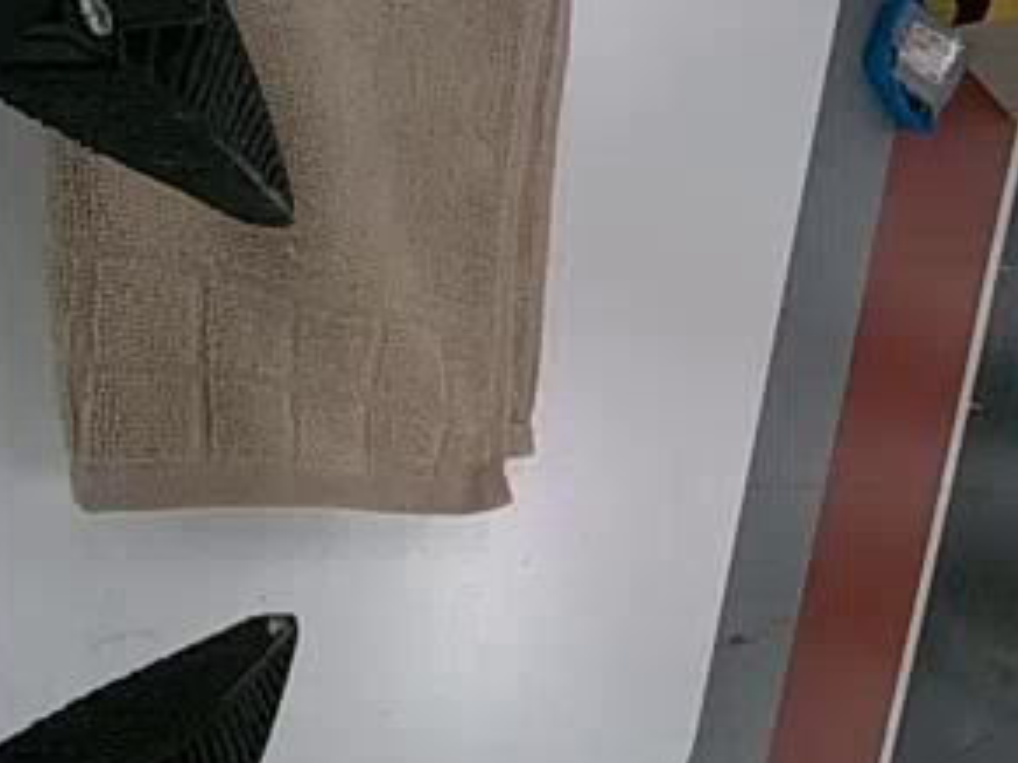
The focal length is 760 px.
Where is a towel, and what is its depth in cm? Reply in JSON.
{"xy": [295, 365], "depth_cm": 26.7}
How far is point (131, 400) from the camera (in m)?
0.238
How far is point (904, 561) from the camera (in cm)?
272.3
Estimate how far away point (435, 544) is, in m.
0.325
